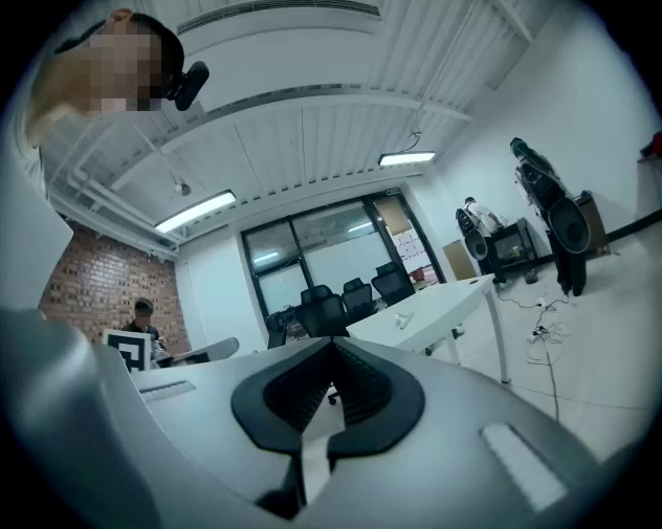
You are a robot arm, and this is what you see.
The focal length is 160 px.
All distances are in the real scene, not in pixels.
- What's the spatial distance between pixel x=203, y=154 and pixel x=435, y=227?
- approximately 3.75 meters
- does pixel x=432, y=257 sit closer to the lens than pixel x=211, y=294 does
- no
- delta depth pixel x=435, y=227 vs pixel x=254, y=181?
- approximately 0.75 meters
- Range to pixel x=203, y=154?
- approximately 1.22 meters
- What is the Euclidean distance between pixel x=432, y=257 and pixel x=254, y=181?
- approximately 3.38 meters
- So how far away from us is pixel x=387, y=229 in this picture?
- approximately 2.89 meters
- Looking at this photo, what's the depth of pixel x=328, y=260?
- approximately 2.67 meters
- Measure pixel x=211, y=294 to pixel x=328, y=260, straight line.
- approximately 1.96 meters
